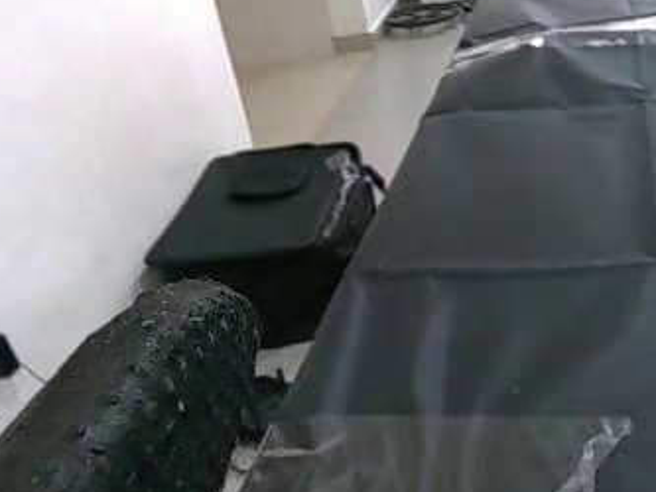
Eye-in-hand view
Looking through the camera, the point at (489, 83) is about 56.0 centimetres away.
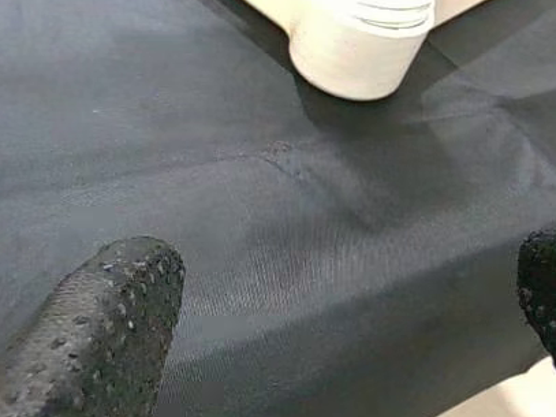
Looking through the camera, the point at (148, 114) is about 20.3 centimetres away.
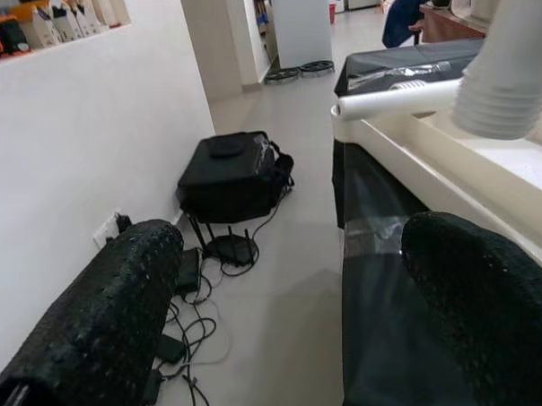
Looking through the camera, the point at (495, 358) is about 6.6 centimetres away.
